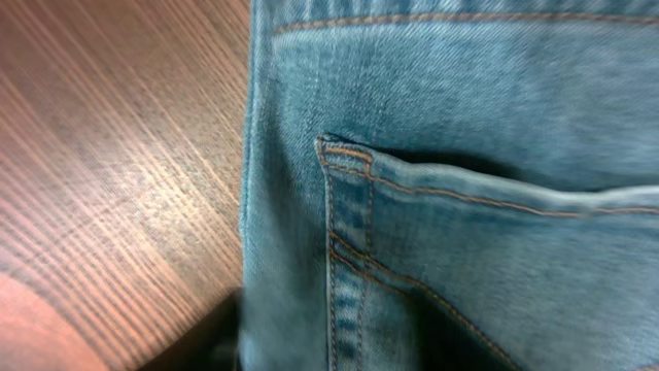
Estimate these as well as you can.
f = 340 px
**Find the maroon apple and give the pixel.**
Not in this picture.

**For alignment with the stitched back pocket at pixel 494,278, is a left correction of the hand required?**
No.

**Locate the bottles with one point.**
Not in the image.

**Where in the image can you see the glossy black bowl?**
Not visible.

